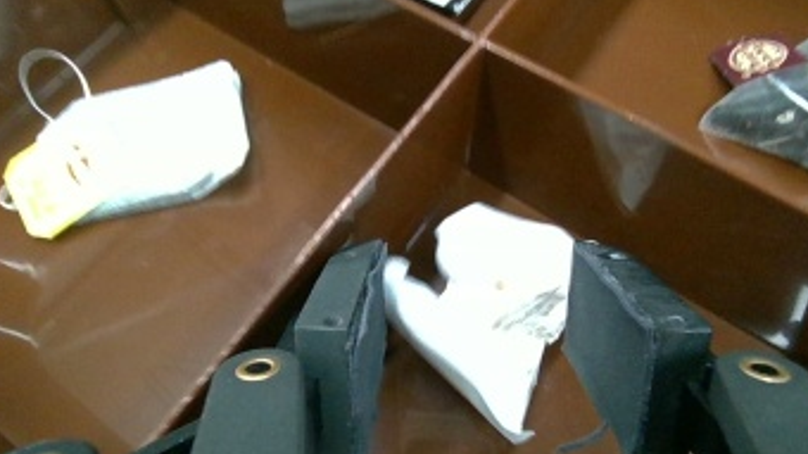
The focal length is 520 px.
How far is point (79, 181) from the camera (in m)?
0.138
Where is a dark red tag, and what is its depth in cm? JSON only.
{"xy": [749, 58], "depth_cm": 15.6}
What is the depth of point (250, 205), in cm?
14.3
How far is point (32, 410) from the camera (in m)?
0.123
